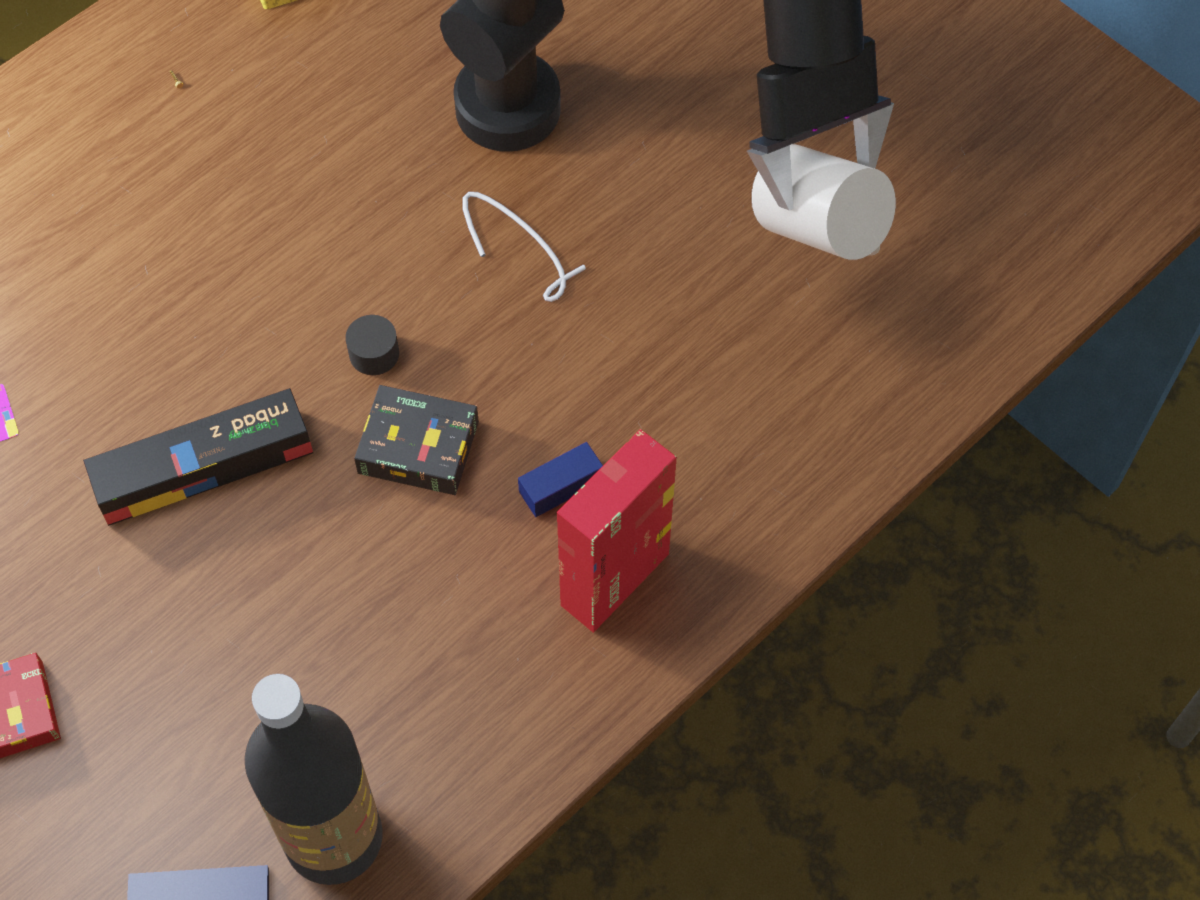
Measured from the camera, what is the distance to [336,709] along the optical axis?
1.53 m

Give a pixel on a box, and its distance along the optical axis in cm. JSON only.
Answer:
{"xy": [417, 439], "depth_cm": 161.4}

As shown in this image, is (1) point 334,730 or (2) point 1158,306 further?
(2) point 1158,306

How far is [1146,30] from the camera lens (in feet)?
5.93

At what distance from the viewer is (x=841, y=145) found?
1792mm

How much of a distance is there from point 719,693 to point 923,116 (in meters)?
0.77

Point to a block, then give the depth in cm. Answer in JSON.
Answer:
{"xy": [558, 479], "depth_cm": 160.0}

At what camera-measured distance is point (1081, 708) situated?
226.4 centimetres

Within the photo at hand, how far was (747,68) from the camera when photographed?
183.3 cm

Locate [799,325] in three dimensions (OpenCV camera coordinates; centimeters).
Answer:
(17.5, -10.9, 170.1)

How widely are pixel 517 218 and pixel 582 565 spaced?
413mm

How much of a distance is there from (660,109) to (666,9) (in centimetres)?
12.0

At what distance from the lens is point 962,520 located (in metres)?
2.38

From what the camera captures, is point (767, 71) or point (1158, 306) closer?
point (767, 71)

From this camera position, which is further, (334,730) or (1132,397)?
(1132,397)

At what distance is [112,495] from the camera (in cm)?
157.7

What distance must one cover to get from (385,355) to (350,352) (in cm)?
3.1

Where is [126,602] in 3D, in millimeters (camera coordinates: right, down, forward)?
(-384, 124, 1577)

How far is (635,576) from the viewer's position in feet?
5.12
